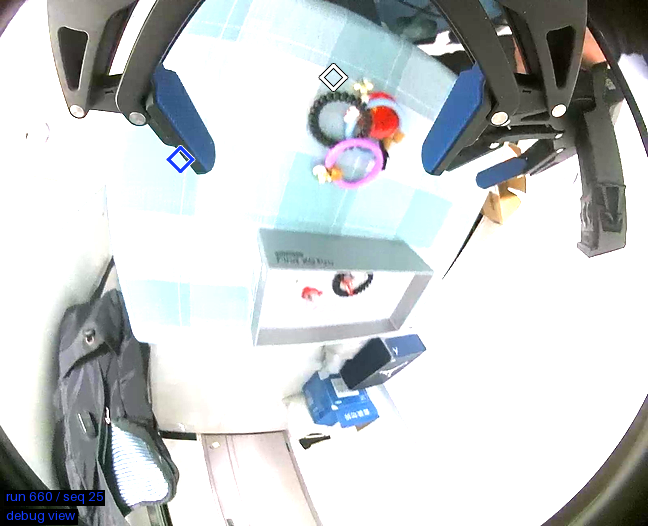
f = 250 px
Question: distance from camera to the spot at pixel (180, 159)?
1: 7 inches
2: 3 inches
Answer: 1

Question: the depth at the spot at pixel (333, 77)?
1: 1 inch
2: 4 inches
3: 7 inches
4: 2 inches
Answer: 3

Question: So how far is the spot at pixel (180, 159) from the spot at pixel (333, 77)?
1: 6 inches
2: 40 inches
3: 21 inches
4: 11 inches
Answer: 1

